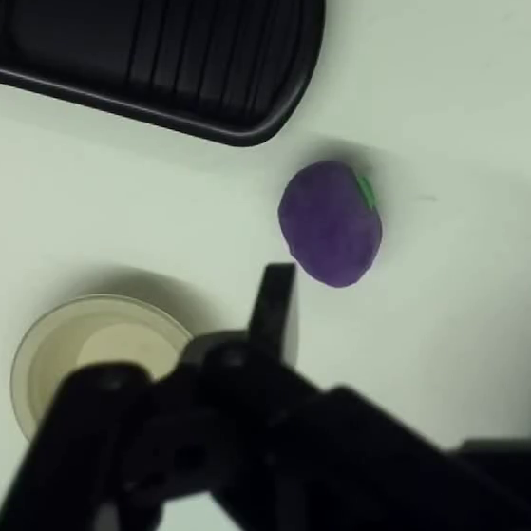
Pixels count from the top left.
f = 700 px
Question: the purple plushie how wide
Give it in cm. Just the number.
Answer: 6.3

